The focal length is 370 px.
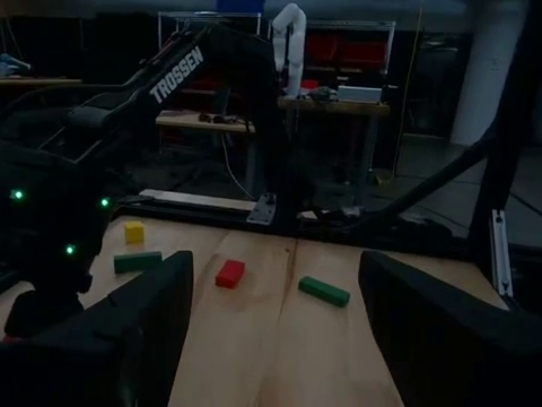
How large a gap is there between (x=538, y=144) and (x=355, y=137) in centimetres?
384.5

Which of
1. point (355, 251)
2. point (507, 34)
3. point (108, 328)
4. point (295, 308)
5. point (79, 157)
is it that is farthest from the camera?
point (507, 34)

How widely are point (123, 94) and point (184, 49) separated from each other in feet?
0.32

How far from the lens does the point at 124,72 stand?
12.021ft

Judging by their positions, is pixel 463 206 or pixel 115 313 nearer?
pixel 115 313

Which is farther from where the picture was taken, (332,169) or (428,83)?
(428,83)

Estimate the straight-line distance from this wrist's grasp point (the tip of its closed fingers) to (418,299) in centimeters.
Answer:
4.1

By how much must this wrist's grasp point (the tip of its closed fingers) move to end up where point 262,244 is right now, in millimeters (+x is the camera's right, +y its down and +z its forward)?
(-21, 60, 604)

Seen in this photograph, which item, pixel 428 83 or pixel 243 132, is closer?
pixel 243 132

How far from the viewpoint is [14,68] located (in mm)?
3394

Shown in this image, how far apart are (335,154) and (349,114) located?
64.4cm

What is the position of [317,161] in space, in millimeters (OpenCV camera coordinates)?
(426, -389, 3412)

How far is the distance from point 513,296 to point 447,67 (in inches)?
191.21

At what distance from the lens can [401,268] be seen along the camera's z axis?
93mm

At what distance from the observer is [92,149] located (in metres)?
0.34

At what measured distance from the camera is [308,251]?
2.308ft

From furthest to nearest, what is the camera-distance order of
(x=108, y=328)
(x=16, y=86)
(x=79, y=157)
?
(x=16, y=86), (x=79, y=157), (x=108, y=328)

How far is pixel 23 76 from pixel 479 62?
5.19m

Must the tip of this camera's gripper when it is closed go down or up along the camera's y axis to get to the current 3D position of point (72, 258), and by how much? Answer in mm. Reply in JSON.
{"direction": "down", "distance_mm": 35}

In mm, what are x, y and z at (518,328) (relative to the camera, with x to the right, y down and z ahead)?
(42, 21, 65)

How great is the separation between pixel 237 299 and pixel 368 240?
325 millimetres

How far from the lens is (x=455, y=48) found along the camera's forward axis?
4.64 meters

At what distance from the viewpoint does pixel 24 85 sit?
3.16 m

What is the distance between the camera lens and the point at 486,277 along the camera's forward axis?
659 mm

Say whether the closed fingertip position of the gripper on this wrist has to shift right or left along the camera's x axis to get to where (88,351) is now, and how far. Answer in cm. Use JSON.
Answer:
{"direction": "left", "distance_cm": 3.0}

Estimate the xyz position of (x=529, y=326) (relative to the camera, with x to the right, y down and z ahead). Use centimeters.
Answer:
(4.5, 2.1, 6.6)

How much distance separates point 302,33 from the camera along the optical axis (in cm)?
242.6
